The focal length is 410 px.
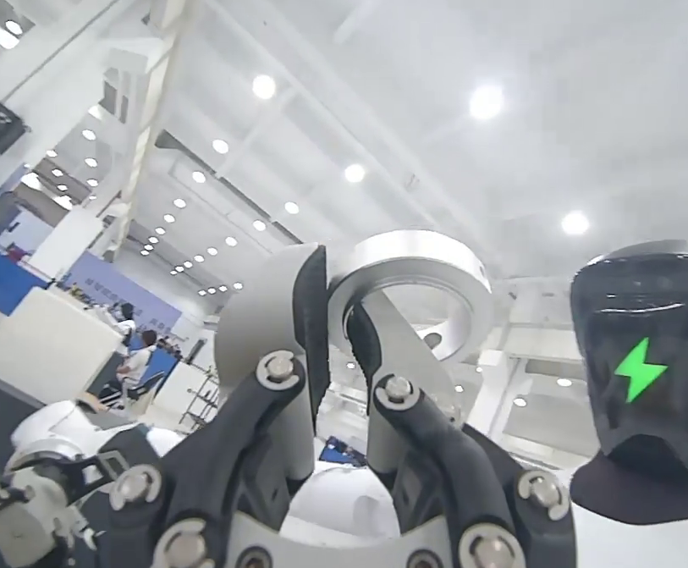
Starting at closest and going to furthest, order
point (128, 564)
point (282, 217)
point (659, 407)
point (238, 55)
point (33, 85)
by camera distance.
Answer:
point (128, 564), point (659, 407), point (33, 85), point (238, 55), point (282, 217)

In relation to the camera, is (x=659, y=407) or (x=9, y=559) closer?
(x=9, y=559)

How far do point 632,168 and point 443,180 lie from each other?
8.043 ft

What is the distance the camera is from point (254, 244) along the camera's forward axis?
928.4cm

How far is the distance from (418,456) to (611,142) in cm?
605.3

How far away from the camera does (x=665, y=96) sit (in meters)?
4.248

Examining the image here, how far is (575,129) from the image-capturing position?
16.226 feet

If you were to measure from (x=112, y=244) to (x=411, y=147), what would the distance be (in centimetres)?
648.0

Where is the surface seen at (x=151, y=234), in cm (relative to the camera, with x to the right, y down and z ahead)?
(-432.5, -112.0, 893.1)

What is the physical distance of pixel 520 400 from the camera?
6.825 meters

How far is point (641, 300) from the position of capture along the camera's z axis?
38.2cm

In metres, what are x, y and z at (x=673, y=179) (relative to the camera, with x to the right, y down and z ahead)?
(4.049, -1.280, 4.838)

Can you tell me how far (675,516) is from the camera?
320 mm

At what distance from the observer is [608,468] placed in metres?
0.397

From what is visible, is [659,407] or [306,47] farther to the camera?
[306,47]

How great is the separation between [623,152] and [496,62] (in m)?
1.924

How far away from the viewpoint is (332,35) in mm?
5334

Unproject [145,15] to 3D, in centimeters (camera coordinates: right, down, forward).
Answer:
(-276.9, -375.1, 543.3)

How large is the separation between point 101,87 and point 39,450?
682.3 cm

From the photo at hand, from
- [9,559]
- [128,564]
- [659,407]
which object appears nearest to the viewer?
[128,564]

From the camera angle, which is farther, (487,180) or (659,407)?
(487,180)

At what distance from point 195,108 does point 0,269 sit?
13.634 feet

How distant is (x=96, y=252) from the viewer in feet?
26.824
